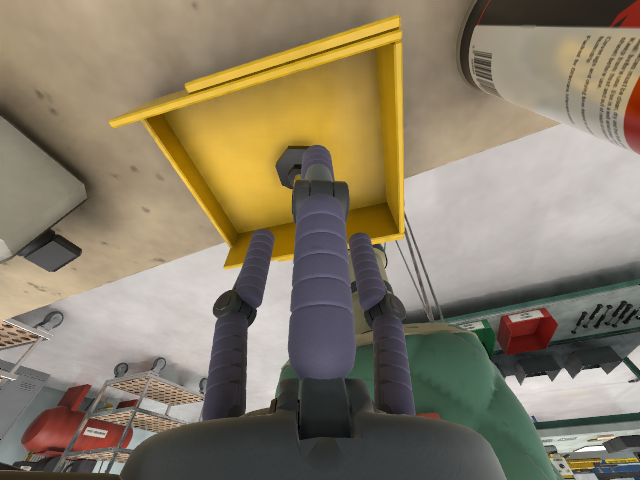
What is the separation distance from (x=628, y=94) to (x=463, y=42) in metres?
0.107

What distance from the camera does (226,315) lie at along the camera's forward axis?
0.343ft

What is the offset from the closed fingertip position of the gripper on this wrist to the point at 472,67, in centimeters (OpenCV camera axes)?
(9.5, -9.6, 1.3)

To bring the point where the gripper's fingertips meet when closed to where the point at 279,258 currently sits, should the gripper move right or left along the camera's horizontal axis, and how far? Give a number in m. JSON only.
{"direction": "left", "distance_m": 0.032}

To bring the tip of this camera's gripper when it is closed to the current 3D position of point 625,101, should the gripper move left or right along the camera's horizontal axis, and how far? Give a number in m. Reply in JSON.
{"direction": "right", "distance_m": 0.095}

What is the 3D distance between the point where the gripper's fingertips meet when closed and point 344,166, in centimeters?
9.2

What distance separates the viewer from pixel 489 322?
1.692m

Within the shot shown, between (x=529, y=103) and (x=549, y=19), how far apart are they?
0.104 ft

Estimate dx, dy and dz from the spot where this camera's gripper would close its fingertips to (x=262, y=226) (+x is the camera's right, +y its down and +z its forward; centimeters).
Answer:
(-5.5, -0.7, 11.2)

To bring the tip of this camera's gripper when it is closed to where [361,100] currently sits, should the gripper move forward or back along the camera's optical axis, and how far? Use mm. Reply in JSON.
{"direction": "forward", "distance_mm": 38}

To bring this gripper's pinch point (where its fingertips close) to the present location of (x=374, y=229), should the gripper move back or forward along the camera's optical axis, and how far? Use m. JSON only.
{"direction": "forward", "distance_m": 0.072}

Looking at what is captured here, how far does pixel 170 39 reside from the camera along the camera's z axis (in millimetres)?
148

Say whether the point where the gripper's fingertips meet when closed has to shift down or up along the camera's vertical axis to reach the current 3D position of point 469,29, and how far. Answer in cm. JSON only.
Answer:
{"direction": "up", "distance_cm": 11.5}

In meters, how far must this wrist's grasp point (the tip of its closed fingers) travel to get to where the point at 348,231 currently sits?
0.083

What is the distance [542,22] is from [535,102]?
0.096ft

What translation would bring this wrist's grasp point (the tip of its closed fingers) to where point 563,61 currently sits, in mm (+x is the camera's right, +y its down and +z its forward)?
(92, -58, -43)

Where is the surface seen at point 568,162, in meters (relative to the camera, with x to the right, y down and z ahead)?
(1.154, -0.360, 1.113)

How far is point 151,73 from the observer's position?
0.159 metres

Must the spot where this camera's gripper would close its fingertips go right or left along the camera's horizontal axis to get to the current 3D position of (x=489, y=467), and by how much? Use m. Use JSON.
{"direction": "right", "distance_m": 0.031}

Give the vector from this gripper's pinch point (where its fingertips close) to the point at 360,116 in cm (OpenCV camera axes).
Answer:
(3.3, -8.4, 4.5)
